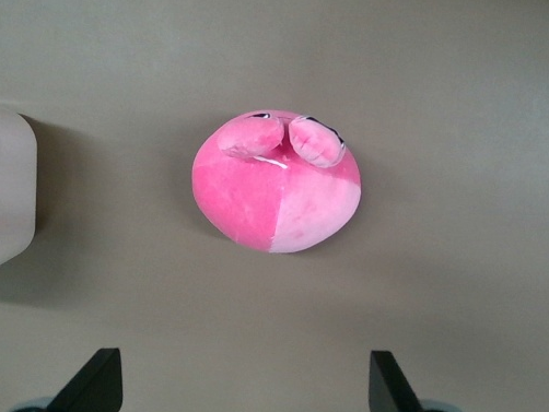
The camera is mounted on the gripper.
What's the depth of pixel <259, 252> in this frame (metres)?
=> Approx. 0.567 metres.
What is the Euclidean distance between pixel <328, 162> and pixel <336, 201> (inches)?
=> Approx. 3.0 inches.
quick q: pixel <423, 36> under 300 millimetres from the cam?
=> No.
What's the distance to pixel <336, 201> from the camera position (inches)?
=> Approx. 17.3 inches.
